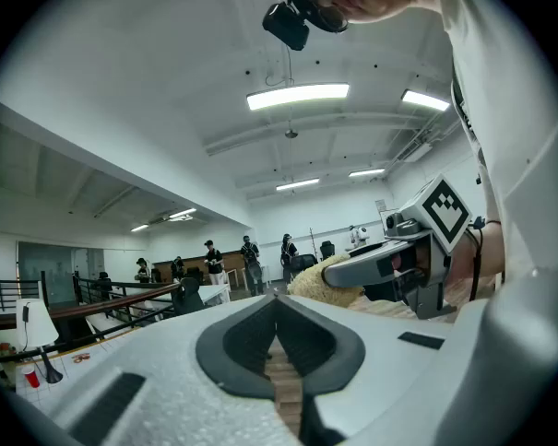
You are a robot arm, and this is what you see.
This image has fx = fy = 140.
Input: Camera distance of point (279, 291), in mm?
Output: Close to 3829 millimetres.
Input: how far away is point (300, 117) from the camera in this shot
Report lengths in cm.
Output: It's roughly 235.2 centimetres from the lens.
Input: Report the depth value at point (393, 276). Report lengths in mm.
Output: The camera is 112 millimetres from point (393, 276).
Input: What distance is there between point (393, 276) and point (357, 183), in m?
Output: My estimate is 6.120 metres.
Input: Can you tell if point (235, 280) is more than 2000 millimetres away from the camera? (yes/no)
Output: Yes.
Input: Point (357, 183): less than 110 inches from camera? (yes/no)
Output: No.
